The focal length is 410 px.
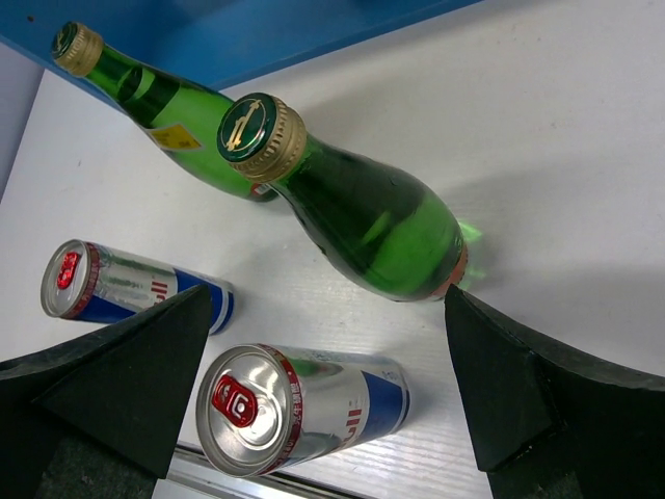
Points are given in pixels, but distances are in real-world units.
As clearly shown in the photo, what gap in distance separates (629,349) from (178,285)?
295 mm

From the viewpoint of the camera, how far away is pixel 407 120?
1.064 feet

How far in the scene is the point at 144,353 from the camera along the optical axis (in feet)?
0.331

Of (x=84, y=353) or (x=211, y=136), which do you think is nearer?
(x=84, y=353)

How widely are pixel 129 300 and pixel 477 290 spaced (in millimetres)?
232

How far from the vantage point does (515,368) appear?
0.289ft

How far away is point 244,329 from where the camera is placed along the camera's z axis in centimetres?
35.0

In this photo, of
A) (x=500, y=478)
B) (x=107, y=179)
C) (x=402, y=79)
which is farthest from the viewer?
(x=107, y=179)

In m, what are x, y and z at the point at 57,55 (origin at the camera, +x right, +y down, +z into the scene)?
(-0.161, -0.109, 0.229)

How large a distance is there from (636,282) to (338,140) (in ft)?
0.784

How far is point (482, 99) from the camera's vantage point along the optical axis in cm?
29.7

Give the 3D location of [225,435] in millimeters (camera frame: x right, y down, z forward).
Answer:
(-48, 78, 168)

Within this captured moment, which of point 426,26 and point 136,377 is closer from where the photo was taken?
point 136,377

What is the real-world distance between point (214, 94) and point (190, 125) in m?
0.036

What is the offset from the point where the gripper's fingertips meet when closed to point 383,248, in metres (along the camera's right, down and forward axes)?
(0.024, -0.018, 0.034)

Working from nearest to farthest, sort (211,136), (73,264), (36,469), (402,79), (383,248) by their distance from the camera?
(36,469) < (383,248) < (73,264) < (211,136) < (402,79)

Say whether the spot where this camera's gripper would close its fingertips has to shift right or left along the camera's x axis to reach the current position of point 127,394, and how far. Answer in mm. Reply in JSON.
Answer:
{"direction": "left", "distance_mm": 44}

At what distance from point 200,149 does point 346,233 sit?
0.572 ft

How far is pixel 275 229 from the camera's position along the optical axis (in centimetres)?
36.2

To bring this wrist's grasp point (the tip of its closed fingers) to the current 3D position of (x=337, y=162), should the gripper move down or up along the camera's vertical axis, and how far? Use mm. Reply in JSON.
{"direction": "up", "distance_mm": 50}

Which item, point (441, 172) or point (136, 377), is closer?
point (136, 377)

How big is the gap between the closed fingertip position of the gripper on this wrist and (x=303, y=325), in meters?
0.179

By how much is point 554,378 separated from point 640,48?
0.278 meters

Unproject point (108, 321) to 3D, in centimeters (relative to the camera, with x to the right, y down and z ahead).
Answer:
(-15.8, 5.0, 27.5)

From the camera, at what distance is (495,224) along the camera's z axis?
269 millimetres

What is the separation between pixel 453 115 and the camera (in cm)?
30.6

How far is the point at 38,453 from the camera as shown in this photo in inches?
2.66
